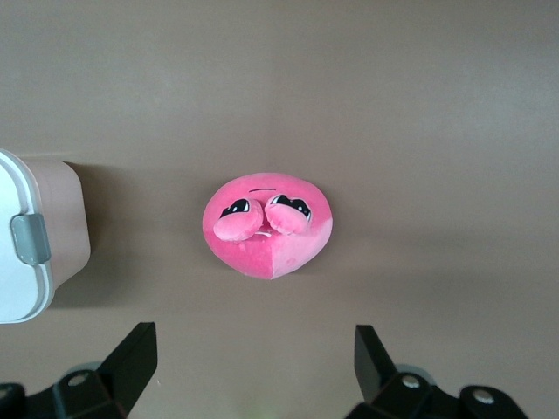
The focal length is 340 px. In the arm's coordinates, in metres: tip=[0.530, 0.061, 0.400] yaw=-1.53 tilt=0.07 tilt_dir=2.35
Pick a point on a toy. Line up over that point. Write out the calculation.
Toy: at (266, 223)
Spot straight below the gripper: (280, 233)
Gap right in the image ≈ -0.017 m
Gap up in the image ≈ 0.007 m
Image right, in the arm's axes = (cos(yaw), sin(yaw)) = (cos(-1.53), sin(-1.53)) = (0.041, -0.999)
Image up, in the arm's axes = (-sin(yaw), cos(yaw)) = (0.999, 0.041)
Move = gap right × image right + gap up × image up = -0.017 × (0.041, -0.999) + 0.007 × (0.999, 0.041) = (0.006, 0.017) m
New position = tip + move = (0.530, 0.061) + (0.006, 0.017) = (0.536, 0.078) m
Length of the move = √(0.006² + 0.017²) = 0.018 m
Lined up already (within 0.02 m)? 0.018 < 0.02, so yes
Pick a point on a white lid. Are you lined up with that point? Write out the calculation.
White lid: at (26, 281)
Spot straight below the gripper: (280, 233)
Gap right in the image ≈ -0.328 m
Gap up in the image ≈ -0.070 m
Image right, in the arm's axes = (cos(yaw), sin(yaw)) = (cos(-1.53), sin(-1.53)) = (0.041, -0.999)
Image up, in the arm's axes = (-sin(yaw), cos(yaw)) = (0.999, 0.041)
Move = gap right × image right + gap up × image up = -0.328 × (0.041, -0.999) + (-0.070) × (0.999, 0.041) = (-0.083, 0.325) m
New position = tip + move = (0.530, 0.061) + (-0.083, 0.325) = (0.447, 0.386) m
Length of the move = √((-0.083)² + 0.325²) = 0.335 m
Lined up (within 0.02 m)? 0.335 ≥ 0.02, so no
